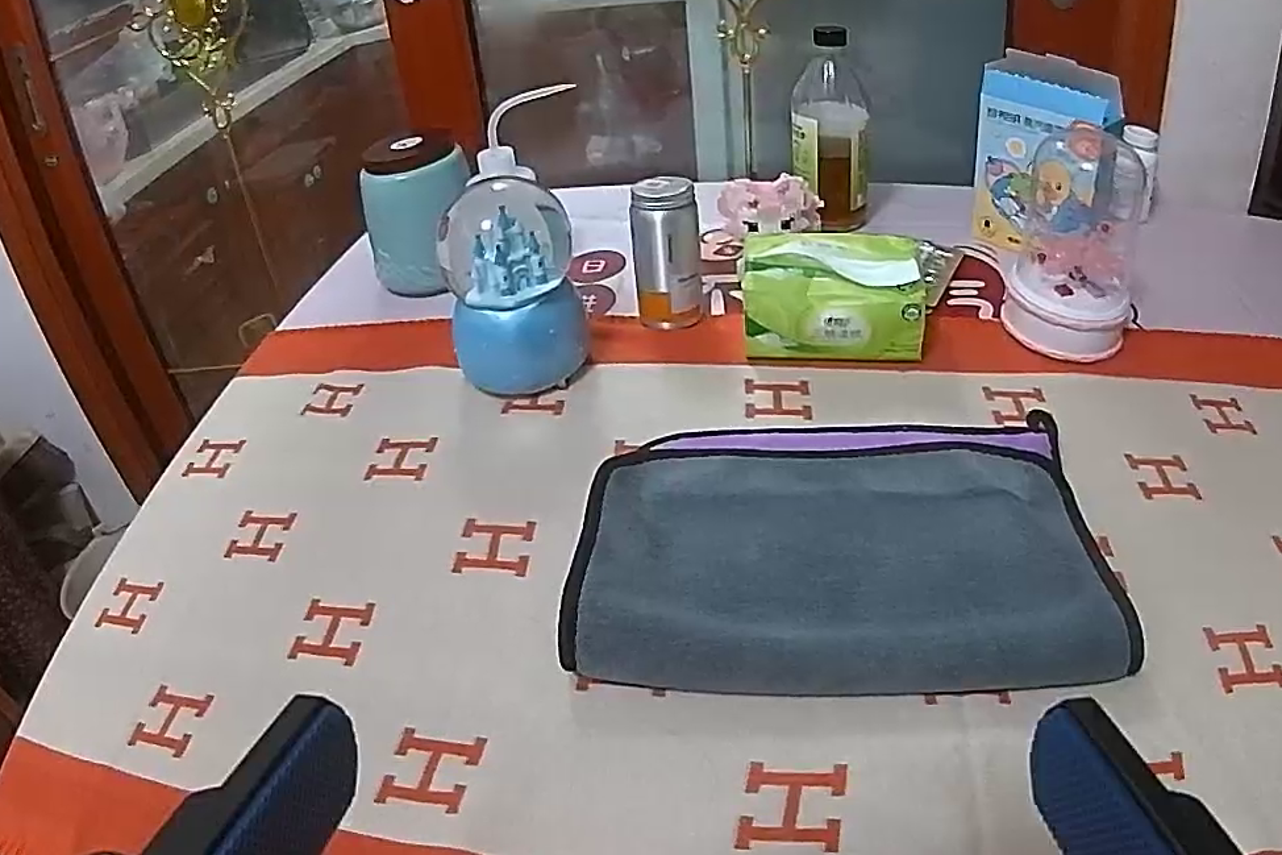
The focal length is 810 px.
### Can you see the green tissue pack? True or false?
true

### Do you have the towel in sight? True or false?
true

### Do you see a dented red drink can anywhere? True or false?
false

